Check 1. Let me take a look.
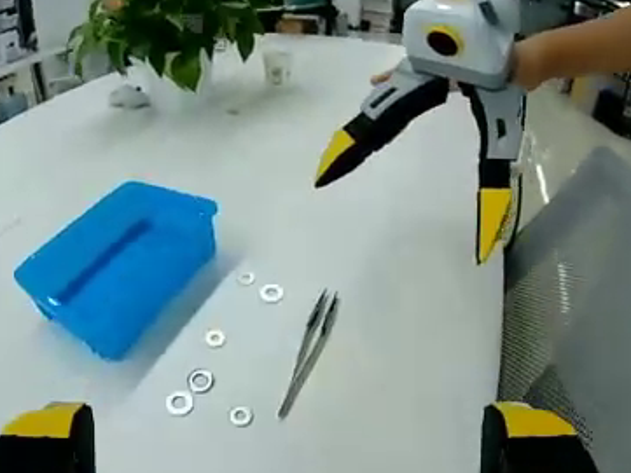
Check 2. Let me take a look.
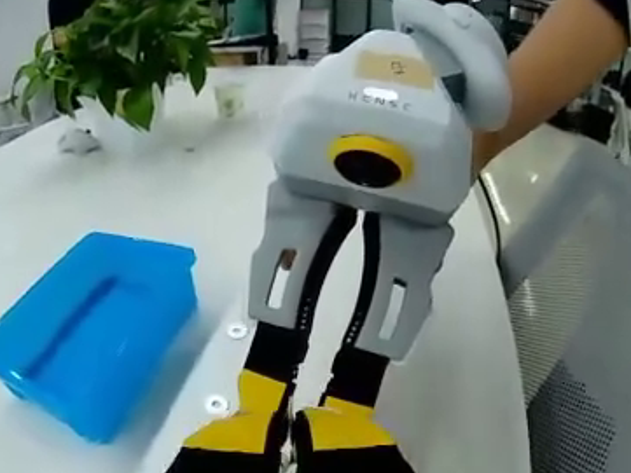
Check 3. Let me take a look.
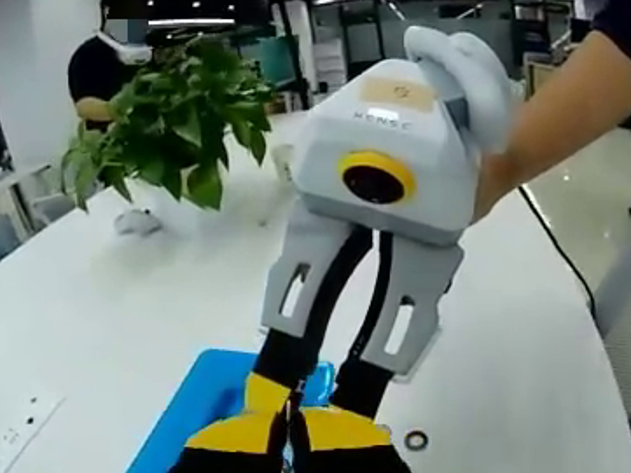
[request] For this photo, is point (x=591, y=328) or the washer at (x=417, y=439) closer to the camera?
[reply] The washer at (x=417, y=439).
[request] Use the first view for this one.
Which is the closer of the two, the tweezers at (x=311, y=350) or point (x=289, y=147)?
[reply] The tweezers at (x=311, y=350).
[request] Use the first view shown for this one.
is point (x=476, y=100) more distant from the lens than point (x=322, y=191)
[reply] No.
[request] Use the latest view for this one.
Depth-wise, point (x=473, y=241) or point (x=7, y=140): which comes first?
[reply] Point (x=473, y=241).
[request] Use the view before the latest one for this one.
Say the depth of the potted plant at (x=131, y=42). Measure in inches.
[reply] 17.1 in.
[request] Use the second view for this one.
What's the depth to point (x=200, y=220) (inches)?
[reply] 16.6 in.
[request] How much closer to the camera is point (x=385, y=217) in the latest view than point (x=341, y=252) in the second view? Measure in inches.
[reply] 9.0 in.
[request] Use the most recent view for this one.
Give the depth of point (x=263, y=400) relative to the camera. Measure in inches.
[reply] 5.8 in.
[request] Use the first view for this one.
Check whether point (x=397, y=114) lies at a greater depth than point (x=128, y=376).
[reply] Yes.
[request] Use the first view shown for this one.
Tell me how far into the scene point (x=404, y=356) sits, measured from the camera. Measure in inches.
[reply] 10.5 in.
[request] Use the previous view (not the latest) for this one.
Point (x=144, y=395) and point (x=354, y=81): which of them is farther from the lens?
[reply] Point (x=144, y=395).
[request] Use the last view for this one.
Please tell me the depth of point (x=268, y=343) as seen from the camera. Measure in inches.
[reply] 6.2 in.
